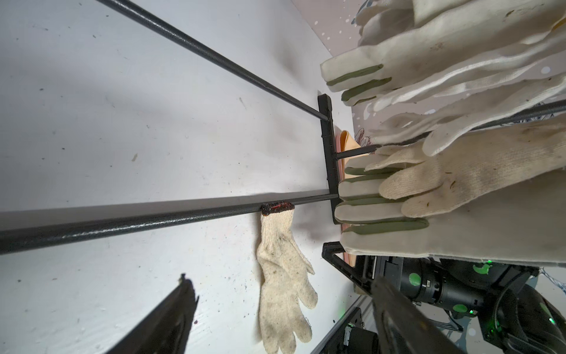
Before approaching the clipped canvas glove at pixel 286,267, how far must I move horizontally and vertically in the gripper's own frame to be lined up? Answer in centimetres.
right: 0.7 centimetres and down: 18.3 centimetres
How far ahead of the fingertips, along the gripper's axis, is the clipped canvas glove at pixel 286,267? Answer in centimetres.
~15.9 centimetres
